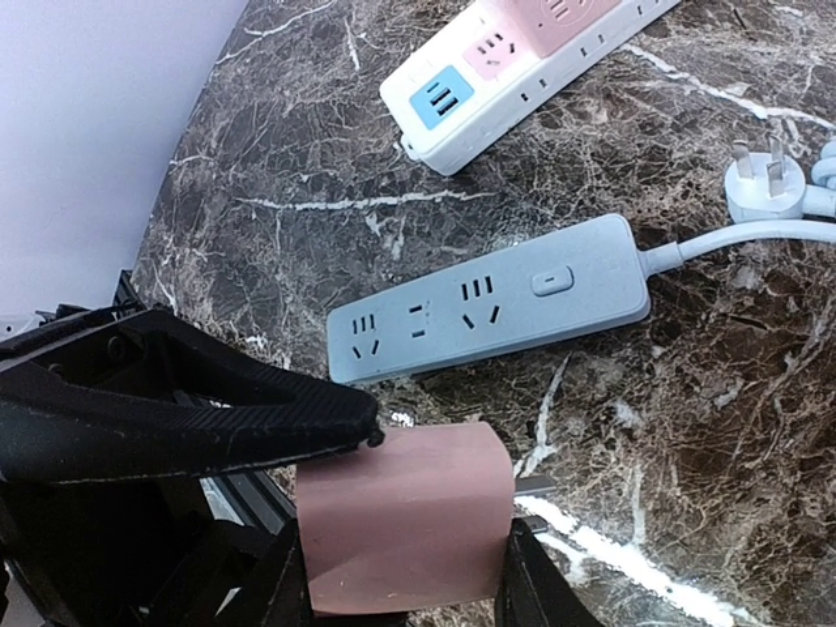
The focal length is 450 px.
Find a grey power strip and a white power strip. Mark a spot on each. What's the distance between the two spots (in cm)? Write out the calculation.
Grey power strip: at (572, 281), depth ≈ 17.5 cm
White power strip: at (477, 79), depth ≈ 21.8 cm
Gap in the image plane ≈ 11.8 cm
Depth gap = 21.8 - 17.5 = 4.3 cm
Distance = √(gap in the image plane² + depth gap²) = √(11.8² + 4.3²) = 12.6 cm
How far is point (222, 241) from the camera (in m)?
0.414
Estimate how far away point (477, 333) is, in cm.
19.9
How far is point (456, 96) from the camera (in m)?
0.224
